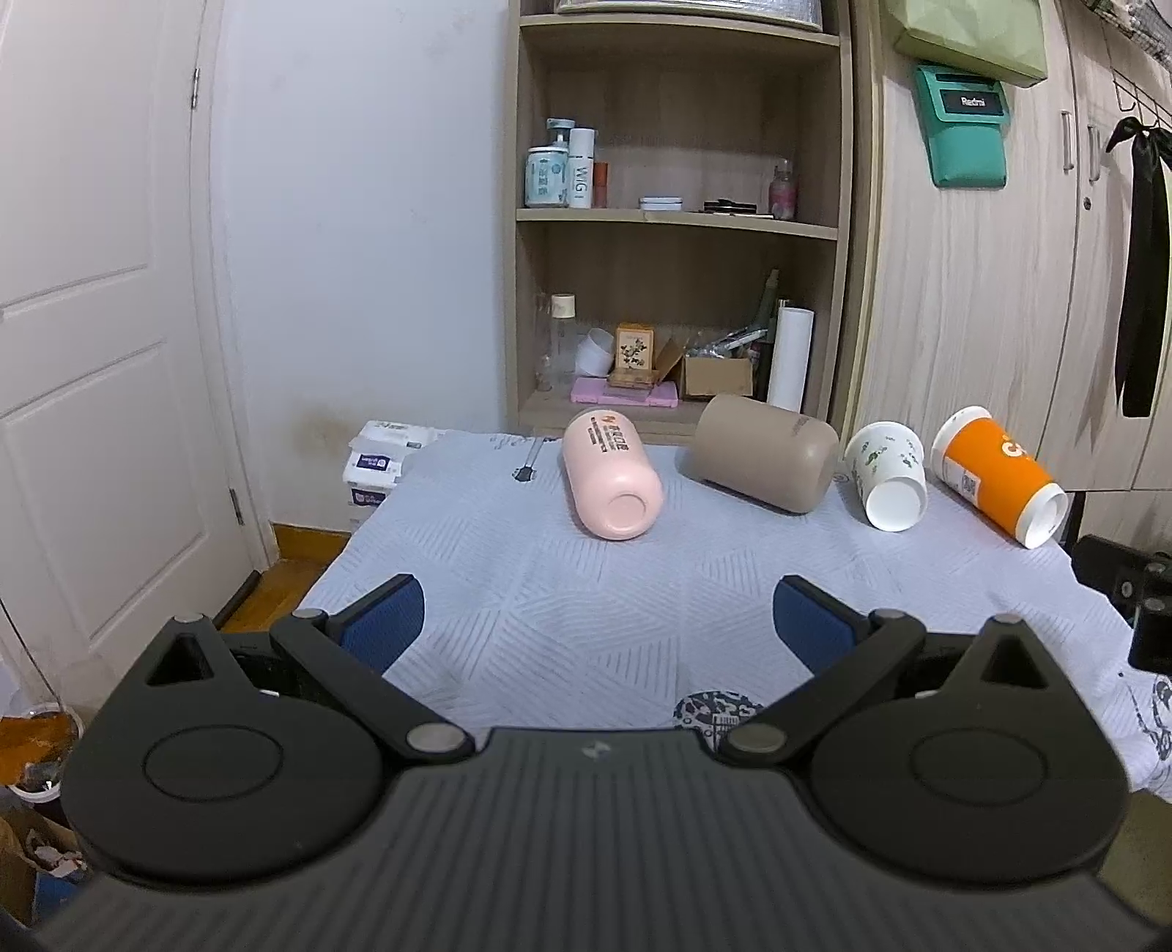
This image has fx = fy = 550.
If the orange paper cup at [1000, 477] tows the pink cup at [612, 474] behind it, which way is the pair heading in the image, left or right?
right
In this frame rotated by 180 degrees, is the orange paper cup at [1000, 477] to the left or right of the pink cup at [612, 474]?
left
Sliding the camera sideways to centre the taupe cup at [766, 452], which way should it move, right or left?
right
